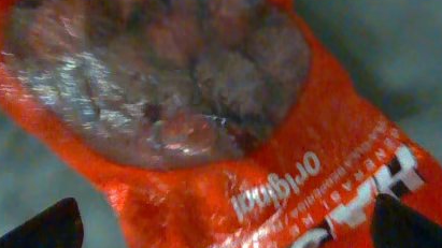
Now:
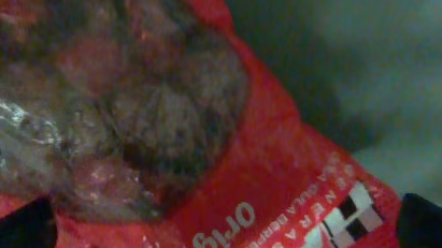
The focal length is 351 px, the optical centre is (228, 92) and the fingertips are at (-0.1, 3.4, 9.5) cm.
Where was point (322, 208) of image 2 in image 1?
[373, 164]
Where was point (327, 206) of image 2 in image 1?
[377, 163]
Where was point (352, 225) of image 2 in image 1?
[395, 185]
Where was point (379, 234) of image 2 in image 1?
[419, 193]
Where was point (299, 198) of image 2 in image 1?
[354, 152]
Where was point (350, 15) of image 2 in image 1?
[393, 3]
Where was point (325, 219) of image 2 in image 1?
[375, 174]
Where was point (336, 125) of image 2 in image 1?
[378, 96]
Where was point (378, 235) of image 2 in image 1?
[418, 194]
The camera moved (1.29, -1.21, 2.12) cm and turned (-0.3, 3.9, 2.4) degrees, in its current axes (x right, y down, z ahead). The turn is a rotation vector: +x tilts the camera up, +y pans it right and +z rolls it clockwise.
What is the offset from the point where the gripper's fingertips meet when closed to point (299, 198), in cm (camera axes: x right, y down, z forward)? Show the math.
Match in image 1: (354, 152)
Lens distortion: small
With the camera's turn undone = (354, 152) rotated by (0.3, -3.9, -2.4) degrees = (330, 144)
Disparity in y = 144 - 198 = -54 px
Pixels from centre = 144 - 92 = 52 px
Depth = (focal length * move down - pixels from centre * move ahead) / disparity = (351 * (-1.21) - 52 * 2.12) / (-54) = (-424.71 - 110.24) / (-54) = -534.95 / (-54) = 9.9 cm
Right of the camera = (x - centre x) * depth / focal length = (299 - 228) * 9.9 / 351 = 2.0 cm
Down from the camera = (y - centre y) * depth / focal length = (198 - 92) * 9.9 / 351 = 3.0 cm
Offset = (right, down, depth) - fingertips = (2.0, 3.0, 9.9) - (-0.1, 3.4, 9.5) = (2.1, -0.4, 0.4) cm
If I closed now, would that point be between the fingertips? maybe
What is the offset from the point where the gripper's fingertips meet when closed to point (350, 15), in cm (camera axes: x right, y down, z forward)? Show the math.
Match in image 1: (393, 3)
Lens distortion: small
With the camera's turn undone = (393, 3) rotated by (0.3, -3.9, -2.4) degrees = (361, -3)
Disparity in y = -3 - 15 = -18 px
Pixels from centre = -3 - 92 = -95 px
Depth = (focal length * move down - pixels from centre * move ahead) / disparity = (351 * (-1.21) - (-95) * 2.12) / (-18) = (-424.71 - (-201.4)) / (-18) = -223.31 / (-18) = 12.4 cm
Right of the camera = (x - centre x) * depth / focal length = (350 - 228) * 12.4 / 351 = 4.3 cm
Down from the camera = (y - centre y) * depth / focal length = (15 - 92) * 12.4 / 351 = -2.7 cm
Offset = (right, down, depth) - fingertips = (4.3, -2.7, 12.4) - (-0.1, 3.4, 9.5) = (4.4, -6.1, 2.9) cm
If I closed now, would that point be between the fingertips? no
